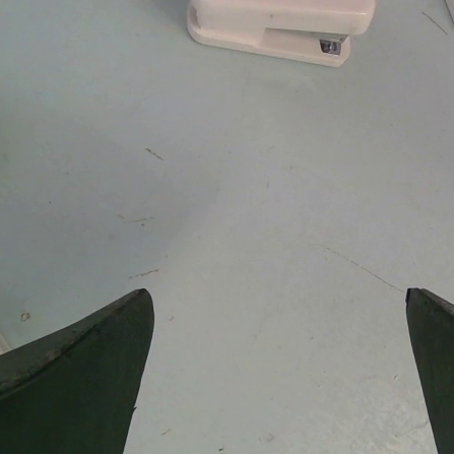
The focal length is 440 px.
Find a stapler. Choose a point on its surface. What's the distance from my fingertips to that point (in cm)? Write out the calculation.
Where the fingertips would meet: at (279, 297), depth ≈ 14.9 cm
Stapler: at (292, 29), depth ≈ 27.3 cm
Ahead = object depth - fingertip depth = 27.3 - 14.9 = 12.4 cm
Right of the fingertips ≈ 0.7 cm
Down from the fingertips ≈ -15.3 cm
Distance = √(ahead² + right² + down²) = √(12.4² + 0.7² + (-15.3)²) = 19.7 cm
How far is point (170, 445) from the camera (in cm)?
21.5
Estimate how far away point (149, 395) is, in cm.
21.6
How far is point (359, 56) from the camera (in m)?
0.30
